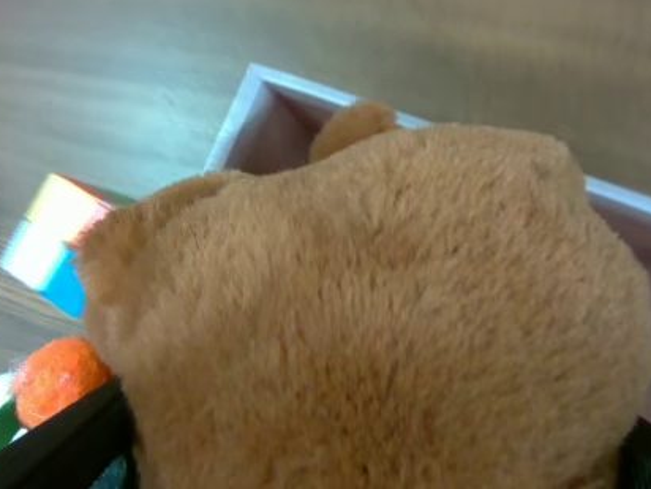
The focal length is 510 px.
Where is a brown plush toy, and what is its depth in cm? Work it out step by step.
Pixel: (372, 317)
Edge pixels: (89, 296), (648, 296)
Span in pixels = 648 - 89 = 559 px
Physical span ≈ 8.0 cm
Depth = focal length * physical span / span in pixels = 510 * 8.0 / 559 = 7.3 cm
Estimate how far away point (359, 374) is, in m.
0.065
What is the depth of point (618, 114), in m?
0.244
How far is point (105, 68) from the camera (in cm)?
30.0
